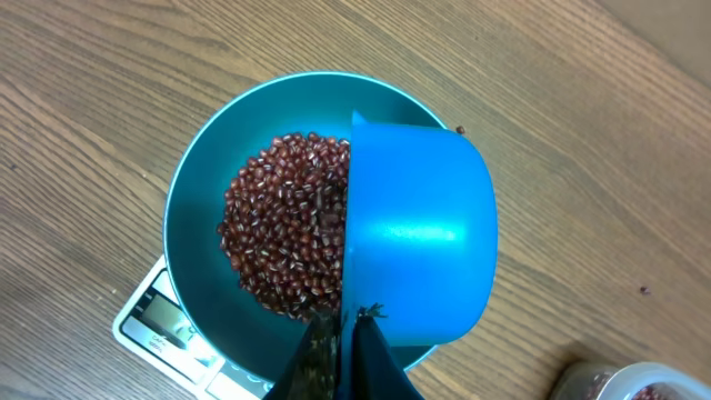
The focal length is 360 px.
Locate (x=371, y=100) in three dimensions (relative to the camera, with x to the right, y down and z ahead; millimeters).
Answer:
(11, -57, 210)

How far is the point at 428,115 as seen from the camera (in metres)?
0.197

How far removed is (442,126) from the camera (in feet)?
0.641

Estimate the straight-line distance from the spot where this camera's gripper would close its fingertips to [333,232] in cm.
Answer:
13.7

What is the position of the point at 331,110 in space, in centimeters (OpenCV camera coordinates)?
(-1.3, -5.5, 22.6)

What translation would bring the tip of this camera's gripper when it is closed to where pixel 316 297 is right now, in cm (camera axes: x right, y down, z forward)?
(-2.3, 2.7, 13.1)

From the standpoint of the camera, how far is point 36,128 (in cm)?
26.5

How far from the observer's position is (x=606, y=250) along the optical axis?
31.9 centimetres

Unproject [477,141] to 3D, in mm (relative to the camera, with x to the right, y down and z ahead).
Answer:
(108, -49, 312)

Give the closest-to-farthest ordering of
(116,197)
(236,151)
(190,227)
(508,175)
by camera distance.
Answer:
(190,227), (236,151), (116,197), (508,175)

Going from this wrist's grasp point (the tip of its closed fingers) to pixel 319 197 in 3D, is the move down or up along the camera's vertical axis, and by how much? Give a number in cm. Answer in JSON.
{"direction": "up", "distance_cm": 3.5}

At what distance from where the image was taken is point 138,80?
279 mm

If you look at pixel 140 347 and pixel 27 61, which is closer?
pixel 140 347

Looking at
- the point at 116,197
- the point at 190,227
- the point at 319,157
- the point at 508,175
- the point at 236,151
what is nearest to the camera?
the point at 190,227

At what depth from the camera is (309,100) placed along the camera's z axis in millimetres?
213

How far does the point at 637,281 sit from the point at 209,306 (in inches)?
13.99

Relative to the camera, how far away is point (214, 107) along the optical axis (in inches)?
11.23

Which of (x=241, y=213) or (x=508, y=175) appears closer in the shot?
(x=241, y=213)

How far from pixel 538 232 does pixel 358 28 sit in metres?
0.235

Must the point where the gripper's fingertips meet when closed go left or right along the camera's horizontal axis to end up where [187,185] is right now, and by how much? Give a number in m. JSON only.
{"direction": "left", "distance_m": 0.085}

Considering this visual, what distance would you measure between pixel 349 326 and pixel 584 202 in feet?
1.043

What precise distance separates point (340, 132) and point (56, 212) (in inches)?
8.55

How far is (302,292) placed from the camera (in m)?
0.224

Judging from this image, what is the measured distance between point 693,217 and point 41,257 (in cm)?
54.9

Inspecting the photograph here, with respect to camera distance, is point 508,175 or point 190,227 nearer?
point 190,227

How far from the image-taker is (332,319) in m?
0.085

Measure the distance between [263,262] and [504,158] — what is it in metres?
0.222
